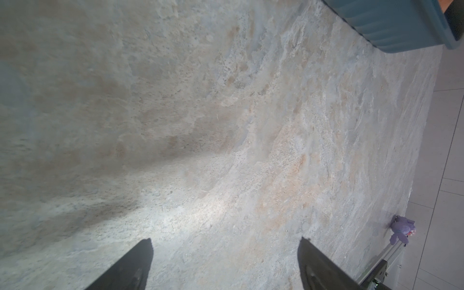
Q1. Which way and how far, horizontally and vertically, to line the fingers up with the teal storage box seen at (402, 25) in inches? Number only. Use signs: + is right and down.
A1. +7.9, -4.8

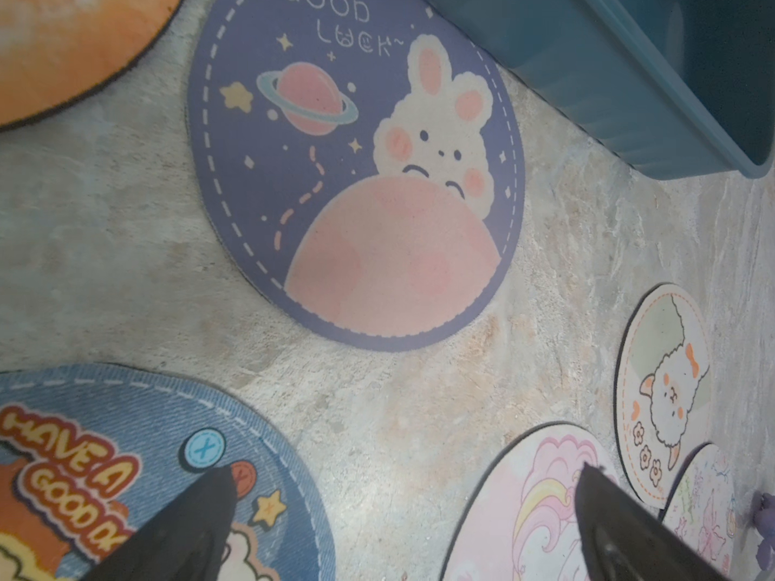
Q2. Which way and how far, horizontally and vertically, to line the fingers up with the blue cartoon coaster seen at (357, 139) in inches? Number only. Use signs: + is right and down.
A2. -0.9, -2.4

